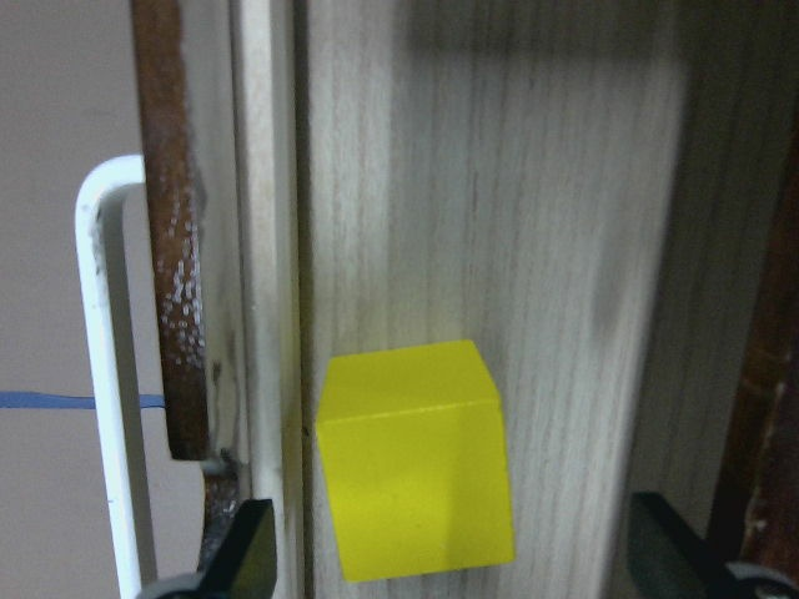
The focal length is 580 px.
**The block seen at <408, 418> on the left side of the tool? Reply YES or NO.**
YES

